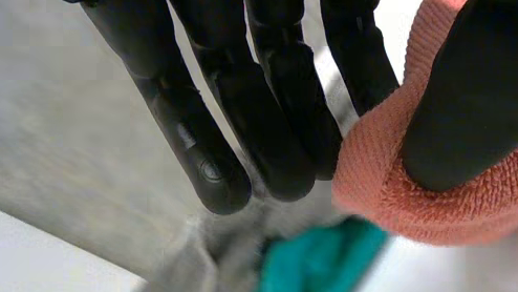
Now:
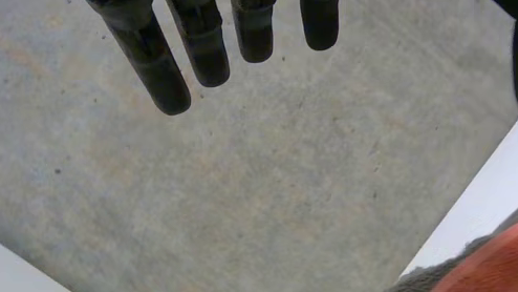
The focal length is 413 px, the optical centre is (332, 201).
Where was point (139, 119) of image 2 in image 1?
out of view
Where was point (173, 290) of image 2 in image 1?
[34, 168]
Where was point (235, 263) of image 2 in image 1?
[96, 143]
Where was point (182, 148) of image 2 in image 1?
[29, 29]
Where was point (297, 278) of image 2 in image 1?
[156, 156]
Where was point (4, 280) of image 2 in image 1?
out of view
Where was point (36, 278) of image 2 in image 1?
out of view
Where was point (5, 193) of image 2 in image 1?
out of view
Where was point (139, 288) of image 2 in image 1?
out of view
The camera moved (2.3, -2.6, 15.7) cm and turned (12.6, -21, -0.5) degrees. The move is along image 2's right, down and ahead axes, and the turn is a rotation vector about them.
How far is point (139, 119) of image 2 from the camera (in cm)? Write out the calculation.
In image 1: out of view, so can't triangulate
Depth ~ 55.6 cm
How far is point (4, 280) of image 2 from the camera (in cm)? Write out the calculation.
In image 1: out of view, so can't triangulate
Depth ~ 49.1 cm
